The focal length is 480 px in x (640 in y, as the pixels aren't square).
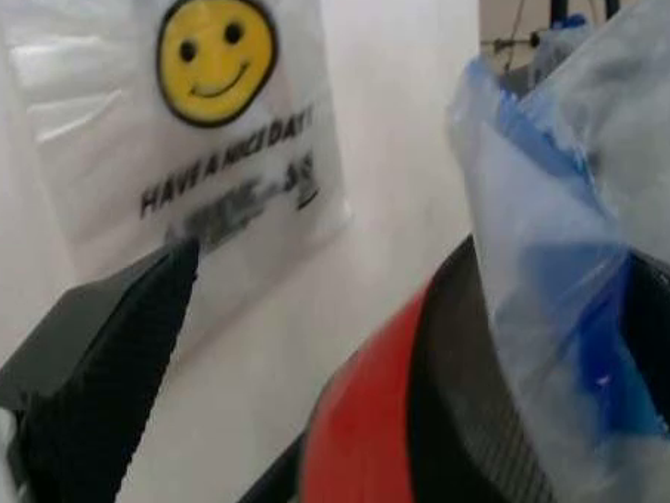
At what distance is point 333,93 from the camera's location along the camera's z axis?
54.0cm

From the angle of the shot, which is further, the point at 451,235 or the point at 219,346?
the point at 451,235

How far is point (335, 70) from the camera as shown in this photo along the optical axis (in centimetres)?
53.8

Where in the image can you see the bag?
(579, 289)

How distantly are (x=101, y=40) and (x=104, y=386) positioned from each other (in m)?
0.314

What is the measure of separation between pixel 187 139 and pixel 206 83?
40 mm

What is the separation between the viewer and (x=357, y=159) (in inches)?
23.03

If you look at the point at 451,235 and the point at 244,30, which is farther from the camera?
the point at 451,235

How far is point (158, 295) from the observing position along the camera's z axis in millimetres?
103

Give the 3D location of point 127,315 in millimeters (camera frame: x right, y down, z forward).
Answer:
(-38, 9, 91)

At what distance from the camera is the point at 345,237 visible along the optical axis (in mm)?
597

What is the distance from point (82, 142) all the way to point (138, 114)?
1.68 inches

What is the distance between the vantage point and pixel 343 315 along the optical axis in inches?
24.56

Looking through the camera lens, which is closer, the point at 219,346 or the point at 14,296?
the point at 14,296

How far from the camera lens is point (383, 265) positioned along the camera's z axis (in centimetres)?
66.7

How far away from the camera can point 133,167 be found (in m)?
0.375

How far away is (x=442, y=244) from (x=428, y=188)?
0.311 feet

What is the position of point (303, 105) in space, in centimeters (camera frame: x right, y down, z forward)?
(-3.0, -11.1, 49.1)
